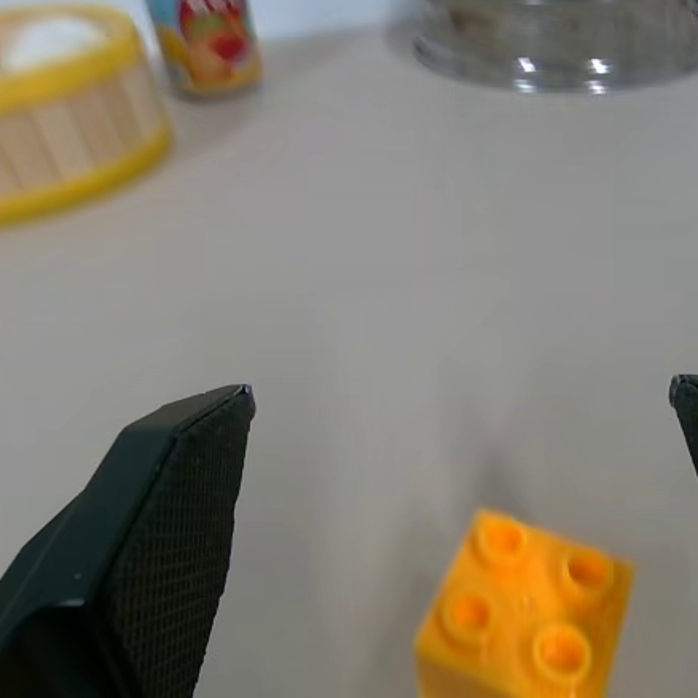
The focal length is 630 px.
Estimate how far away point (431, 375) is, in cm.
20.4
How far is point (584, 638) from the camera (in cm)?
11.1
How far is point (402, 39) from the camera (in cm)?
49.6
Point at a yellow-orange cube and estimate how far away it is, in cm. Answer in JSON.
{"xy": [526, 627], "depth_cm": 11.4}
